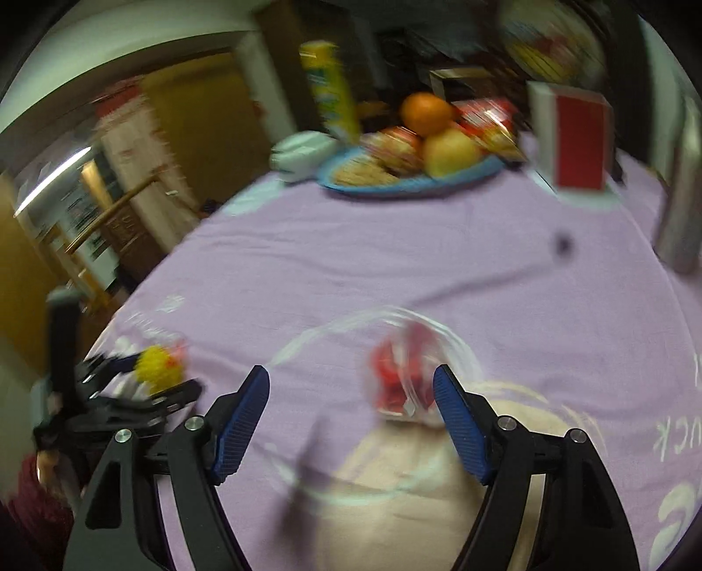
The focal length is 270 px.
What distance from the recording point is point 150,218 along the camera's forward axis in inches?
52.52

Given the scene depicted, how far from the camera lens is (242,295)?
0.829 ft

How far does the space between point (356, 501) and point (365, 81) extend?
3.520 m

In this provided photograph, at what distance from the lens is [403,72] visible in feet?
11.183

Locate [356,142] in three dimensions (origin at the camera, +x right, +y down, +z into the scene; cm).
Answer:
(0.7, -33.8, 51.2)

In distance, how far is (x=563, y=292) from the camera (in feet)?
0.516

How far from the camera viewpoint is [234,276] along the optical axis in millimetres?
286

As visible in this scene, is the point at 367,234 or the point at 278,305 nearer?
the point at 278,305

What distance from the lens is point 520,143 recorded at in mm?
298

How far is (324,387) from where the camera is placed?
0.158 metres

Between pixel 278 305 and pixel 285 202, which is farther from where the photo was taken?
pixel 285 202

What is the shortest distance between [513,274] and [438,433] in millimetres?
129

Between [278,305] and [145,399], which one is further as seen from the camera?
[278,305]

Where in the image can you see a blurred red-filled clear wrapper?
(399,378)

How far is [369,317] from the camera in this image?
0.188 metres

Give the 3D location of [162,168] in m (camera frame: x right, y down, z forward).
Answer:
(-1.272, -0.881, 1.319)

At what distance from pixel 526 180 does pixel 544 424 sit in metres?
0.302

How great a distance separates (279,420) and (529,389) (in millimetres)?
148
